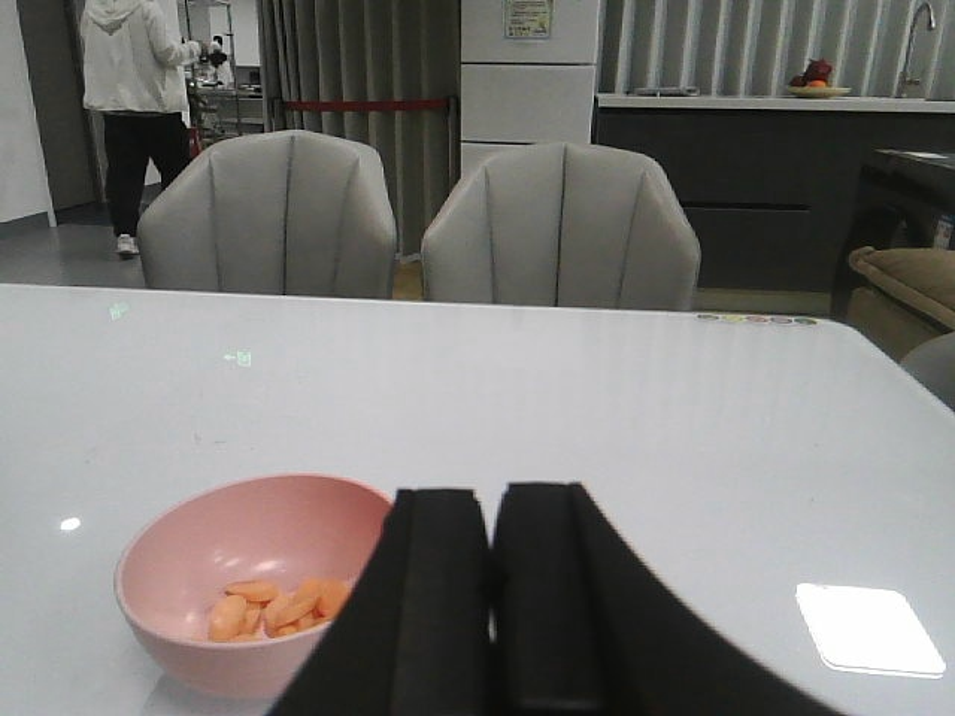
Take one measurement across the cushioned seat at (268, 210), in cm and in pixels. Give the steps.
Actual size ≈ 44.4 cm
Edges: (149, 206), (393, 216)
Apparent size = √((393 - 149)² + (216 - 206)²) = 244 px
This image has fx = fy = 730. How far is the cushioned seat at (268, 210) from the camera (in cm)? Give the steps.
Depth = focal length × actual size / apparent size = 730 × 44.4 / 244 = 132.8 cm
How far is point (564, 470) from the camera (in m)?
0.544
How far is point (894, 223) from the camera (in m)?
1.838
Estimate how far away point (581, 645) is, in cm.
8.2
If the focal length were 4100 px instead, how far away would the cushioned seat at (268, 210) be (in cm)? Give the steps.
Depth = focal length × actual size / apparent size = 4100 × 44.4 / 244 = 746.1 cm
